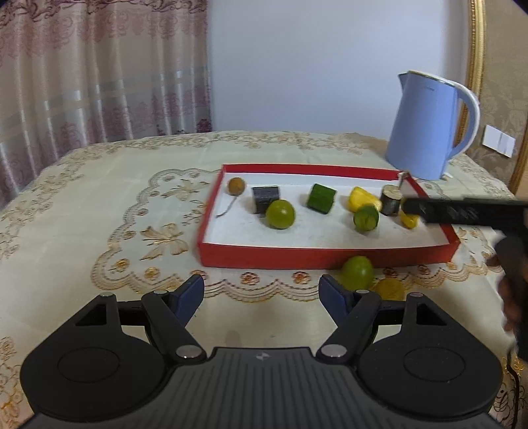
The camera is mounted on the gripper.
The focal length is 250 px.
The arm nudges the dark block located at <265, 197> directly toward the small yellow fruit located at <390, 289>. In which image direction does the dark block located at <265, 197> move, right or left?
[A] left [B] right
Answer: [B]
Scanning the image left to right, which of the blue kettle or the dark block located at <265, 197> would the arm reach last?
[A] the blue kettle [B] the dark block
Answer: [A]
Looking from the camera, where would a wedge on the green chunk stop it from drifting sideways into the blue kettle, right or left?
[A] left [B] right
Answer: [B]
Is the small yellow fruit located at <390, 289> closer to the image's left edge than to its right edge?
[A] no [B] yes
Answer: [A]
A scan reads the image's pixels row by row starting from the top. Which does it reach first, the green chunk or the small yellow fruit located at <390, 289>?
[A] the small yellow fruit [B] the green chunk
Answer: [B]
